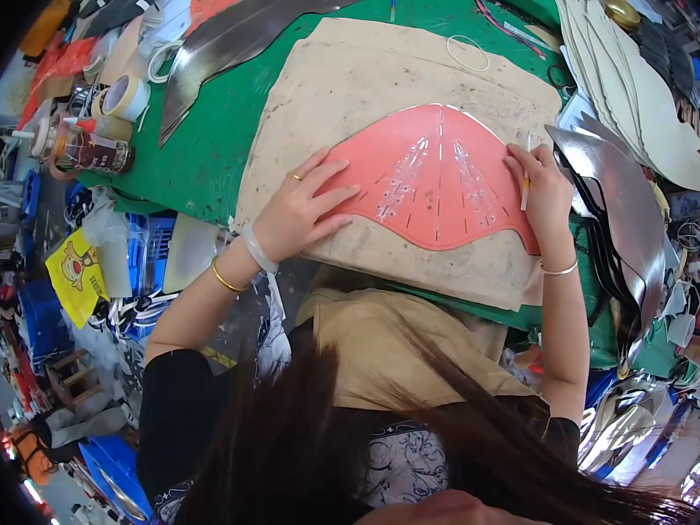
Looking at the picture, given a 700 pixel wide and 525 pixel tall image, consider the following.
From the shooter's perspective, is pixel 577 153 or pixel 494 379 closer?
pixel 494 379

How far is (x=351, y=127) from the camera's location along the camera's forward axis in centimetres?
30.4

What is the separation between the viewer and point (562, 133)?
0.869 ft

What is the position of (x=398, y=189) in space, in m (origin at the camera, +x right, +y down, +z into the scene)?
(0.057, -0.087, 0.308)

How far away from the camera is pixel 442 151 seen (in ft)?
0.975

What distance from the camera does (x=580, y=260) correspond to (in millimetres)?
314

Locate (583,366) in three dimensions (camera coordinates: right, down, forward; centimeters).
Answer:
(29.7, 13.4, 22.8)

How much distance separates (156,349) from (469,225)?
0.412 metres

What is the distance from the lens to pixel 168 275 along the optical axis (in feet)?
2.651

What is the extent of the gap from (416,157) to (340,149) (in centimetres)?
9.3

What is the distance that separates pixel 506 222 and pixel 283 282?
2.957 ft

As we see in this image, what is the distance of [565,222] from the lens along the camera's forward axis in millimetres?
244

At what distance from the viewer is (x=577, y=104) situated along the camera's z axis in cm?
25.9

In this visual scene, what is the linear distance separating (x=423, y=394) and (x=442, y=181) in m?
0.243

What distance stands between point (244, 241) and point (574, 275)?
39.4 centimetres

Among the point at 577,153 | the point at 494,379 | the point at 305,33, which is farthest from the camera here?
the point at 305,33

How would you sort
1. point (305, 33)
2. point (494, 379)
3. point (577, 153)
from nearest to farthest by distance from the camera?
point (494, 379) < point (577, 153) < point (305, 33)

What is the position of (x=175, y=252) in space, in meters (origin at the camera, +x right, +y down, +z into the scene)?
(-0.617, -0.035, 0.805)

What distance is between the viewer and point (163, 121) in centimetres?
34.3

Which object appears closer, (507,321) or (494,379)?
(494,379)

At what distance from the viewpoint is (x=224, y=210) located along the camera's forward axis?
0.355m

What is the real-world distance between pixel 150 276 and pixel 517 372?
45.01 inches
